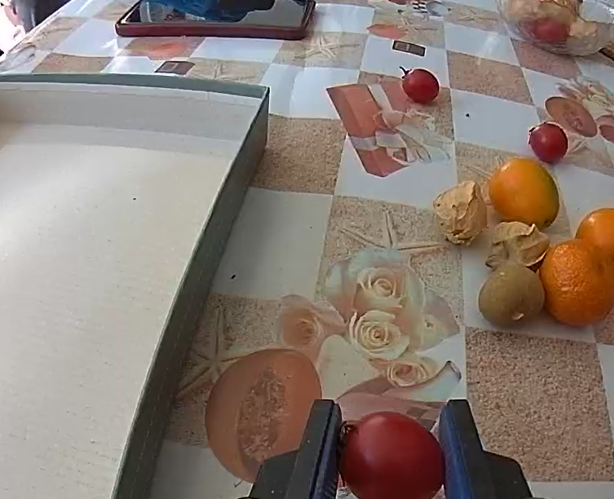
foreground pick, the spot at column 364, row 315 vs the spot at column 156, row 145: The spot at column 364, row 315
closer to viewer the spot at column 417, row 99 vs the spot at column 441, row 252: The spot at column 441, row 252
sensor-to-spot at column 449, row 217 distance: 213 mm
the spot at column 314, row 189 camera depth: 246 mm
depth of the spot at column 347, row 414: 169 mm
